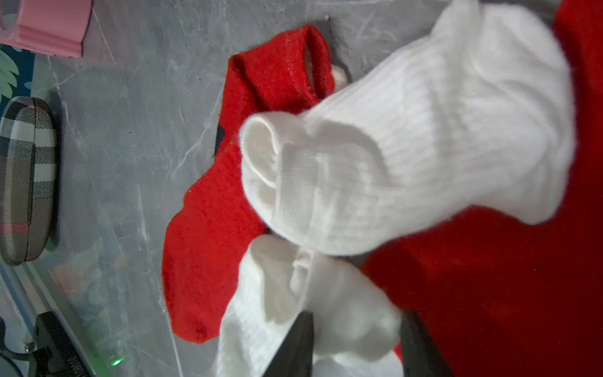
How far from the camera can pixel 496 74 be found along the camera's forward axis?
7.0 cm

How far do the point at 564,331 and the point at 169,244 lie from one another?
219mm

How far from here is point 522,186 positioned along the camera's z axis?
2.85 inches

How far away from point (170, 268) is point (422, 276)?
17.2 cm

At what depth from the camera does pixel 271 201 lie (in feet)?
0.34

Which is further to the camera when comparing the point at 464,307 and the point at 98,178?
the point at 98,178

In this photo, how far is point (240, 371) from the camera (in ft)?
0.45

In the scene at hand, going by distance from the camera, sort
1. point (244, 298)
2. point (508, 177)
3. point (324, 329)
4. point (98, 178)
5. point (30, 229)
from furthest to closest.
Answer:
point (30, 229) > point (98, 178) > point (244, 298) > point (324, 329) > point (508, 177)

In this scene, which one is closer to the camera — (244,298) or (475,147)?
(475,147)

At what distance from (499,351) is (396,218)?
0.184 ft

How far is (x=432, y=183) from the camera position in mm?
81

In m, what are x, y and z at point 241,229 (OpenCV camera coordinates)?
(-0.030, 0.020, 0.156)

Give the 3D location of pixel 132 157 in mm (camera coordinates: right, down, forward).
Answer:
(-134, -25, 250)

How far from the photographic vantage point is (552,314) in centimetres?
7.6

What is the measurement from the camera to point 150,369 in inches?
9.58

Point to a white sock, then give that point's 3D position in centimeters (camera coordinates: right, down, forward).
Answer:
(325, 304), at (0.9, 3.7, 9.8)

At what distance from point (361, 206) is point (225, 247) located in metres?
0.10

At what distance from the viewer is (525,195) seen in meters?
0.07
